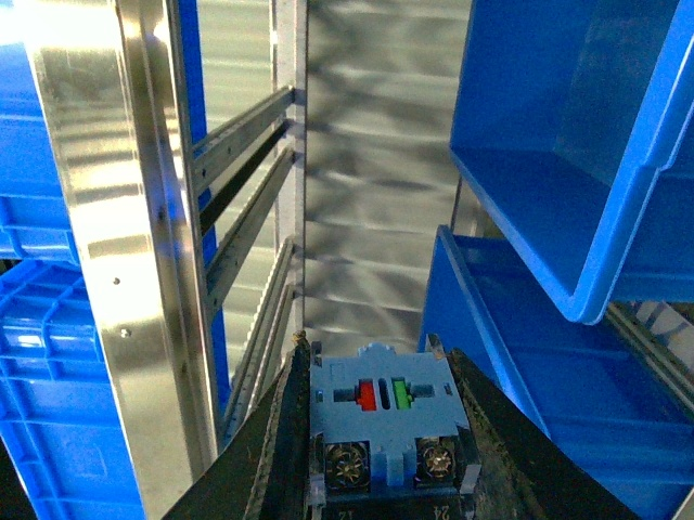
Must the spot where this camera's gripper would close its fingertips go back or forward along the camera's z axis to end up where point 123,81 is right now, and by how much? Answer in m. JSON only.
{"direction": "forward", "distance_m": 0.173}

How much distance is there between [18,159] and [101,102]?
9.4 centimetres

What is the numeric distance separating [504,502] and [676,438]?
1.384ft

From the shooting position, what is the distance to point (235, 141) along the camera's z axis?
592mm

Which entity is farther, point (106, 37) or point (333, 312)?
point (333, 312)

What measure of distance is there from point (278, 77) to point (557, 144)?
749 millimetres

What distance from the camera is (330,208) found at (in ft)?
4.165

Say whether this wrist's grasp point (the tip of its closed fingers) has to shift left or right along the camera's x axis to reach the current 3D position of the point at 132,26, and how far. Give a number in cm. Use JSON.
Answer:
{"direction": "left", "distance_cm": 14.1}

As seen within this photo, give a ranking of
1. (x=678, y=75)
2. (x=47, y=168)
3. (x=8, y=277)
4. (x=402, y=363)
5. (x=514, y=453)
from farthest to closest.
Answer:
(x=8, y=277)
(x=47, y=168)
(x=678, y=75)
(x=402, y=363)
(x=514, y=453)

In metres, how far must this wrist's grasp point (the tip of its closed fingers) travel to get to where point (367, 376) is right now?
0.014

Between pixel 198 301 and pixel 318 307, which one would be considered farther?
pixel 318 307

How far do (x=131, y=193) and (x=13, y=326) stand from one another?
19.6 centimetres

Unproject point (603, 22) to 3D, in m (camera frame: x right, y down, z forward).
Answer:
(0.337, -0.320, 0.565)

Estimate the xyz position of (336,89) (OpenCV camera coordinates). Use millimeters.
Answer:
(-31, -461, 1133)

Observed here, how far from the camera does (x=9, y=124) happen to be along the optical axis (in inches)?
11.87

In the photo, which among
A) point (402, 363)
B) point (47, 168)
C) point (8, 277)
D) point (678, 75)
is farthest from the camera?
point (8, 277)

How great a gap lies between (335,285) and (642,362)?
975 millimetres

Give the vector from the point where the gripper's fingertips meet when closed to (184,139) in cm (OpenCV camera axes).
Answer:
(-12.9, -11.5, 21.7)

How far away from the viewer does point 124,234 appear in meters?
0.334

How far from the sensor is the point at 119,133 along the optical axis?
0.290 meters

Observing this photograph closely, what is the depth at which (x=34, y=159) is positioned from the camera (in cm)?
31.5

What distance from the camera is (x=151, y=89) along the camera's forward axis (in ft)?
0.953

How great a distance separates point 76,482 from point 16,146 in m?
0.378

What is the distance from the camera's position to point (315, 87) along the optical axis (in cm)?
113.5

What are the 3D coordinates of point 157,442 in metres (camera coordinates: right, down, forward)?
(-0.193, 0.181, 0.433)

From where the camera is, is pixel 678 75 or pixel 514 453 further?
pixel 678 75

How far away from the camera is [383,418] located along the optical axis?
78mm
